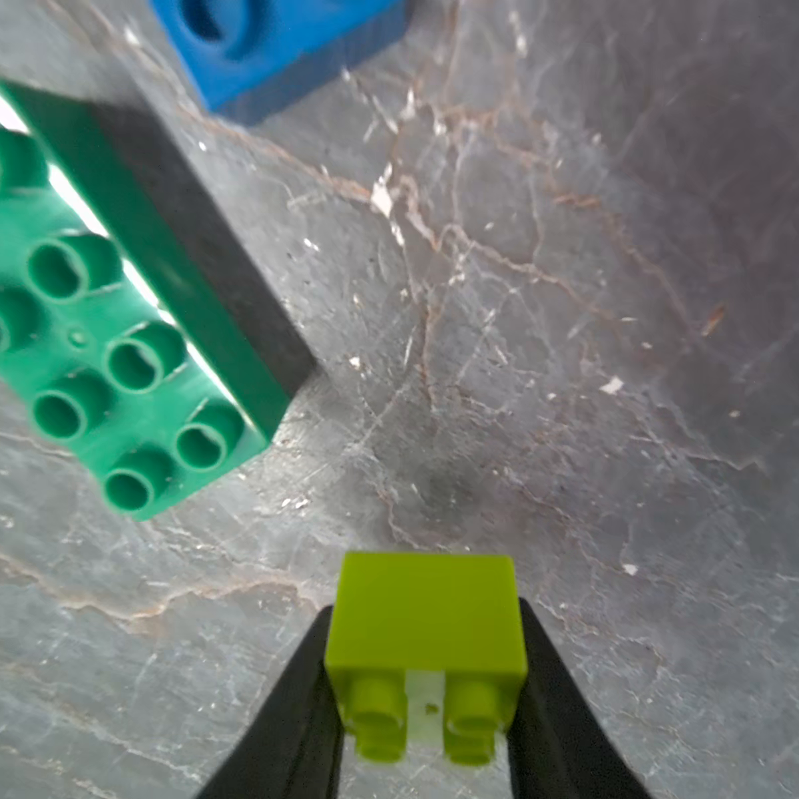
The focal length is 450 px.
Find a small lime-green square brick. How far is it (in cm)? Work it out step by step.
Location: (423, 658)
Opposite edges: (325, 656), (526, 661)
Size in pixels = sqrt((526 - 325)^2 + (661 - 656)^2) = 201 px
Real size: about 3.4 cm
Distance from the camera = focal length * real size / size in pixels = 450 * 3.4 / 201 = 7.6 cm
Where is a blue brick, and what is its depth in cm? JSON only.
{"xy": [259, 51], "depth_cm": 6.1}
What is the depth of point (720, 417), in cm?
10.9
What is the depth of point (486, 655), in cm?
7.7
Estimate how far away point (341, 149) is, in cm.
8.3
